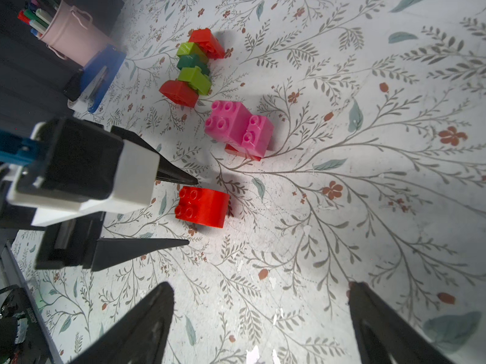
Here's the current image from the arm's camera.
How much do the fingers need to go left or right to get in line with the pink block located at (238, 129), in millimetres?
Should be 24 millimetres left.
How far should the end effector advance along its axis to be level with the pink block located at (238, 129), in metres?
About 0.119 metres along the axis.
